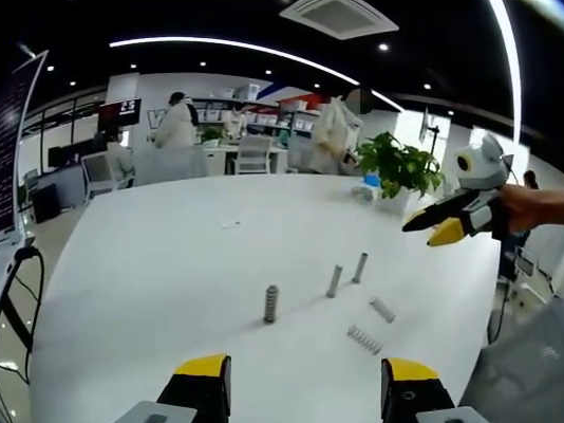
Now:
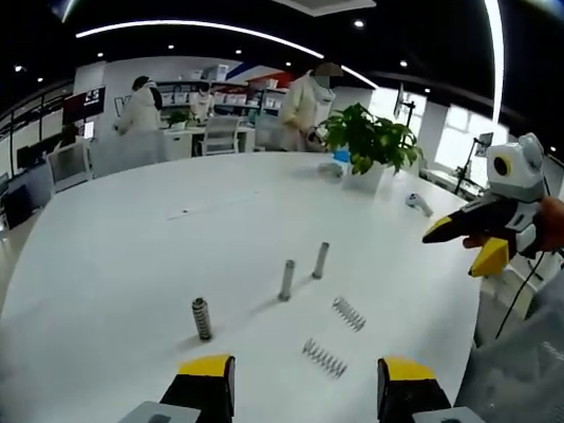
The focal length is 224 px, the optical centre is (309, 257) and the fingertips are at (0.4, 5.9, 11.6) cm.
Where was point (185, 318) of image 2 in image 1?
[246, 307]
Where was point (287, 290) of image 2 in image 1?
[334, 289]
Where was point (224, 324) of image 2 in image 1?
[284, 311]
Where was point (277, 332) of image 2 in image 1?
[326, 320]
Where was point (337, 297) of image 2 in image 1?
[373, 298]
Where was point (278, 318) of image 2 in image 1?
[325, 311]
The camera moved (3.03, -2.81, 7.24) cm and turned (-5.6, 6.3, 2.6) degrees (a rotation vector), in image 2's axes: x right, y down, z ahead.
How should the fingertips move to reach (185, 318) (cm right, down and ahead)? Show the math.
Same point in image 1: (246, 307)
Lens distortion: too large to triangulate
Estimated depth ≈ 23.0 cm
Right of the camera ≈ -14.8 cm
Down from the camera ≈ 7.3 cm
From the fingertips = (right, down, depth) - fingertips = (-14.8, 7.3, 23.0) - (0.4, 5.9, 11.6) = (-15.2, 1.4, 11.4) cm
Is that point where the fingertips would close? no
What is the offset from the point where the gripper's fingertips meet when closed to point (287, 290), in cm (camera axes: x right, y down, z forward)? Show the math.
Same point in image 1: (334, 289)
Lens distortion: small
With the camera's turn undone = (334, 289) rotated by (5.6, -6.3, -2.6) degrees = (310, 266)
Disparity in y = 266 - 290 = -24 px
Pixels from centre = 266 - 257 = 9 px
Depth = (focal length · move down - pixels from centre · move ahead) / disparity = (224 · (-2.81) - 9 · 7.24) / (-24) = (-629.44 - 65.16) / (-24) = -694.6 / (-24) = 28.9 cm
Right of the camera = (x - centre x) · depth / focal length = (287 - 309) · 28.9 / 224 = -2.8 cm
Down from the camera = (y - centre y) · depth / focal length = (290 - 257) · 28.9 / 224 = 4.3 cm
From the fingertips = (right, down, depth) - fingertips = (-2.8, 4.3, 28.9) - (0.4, 5.9, 11.6) = (-3.2, -1.6, 17.3) cm
Is that point where the fingertips would close? no
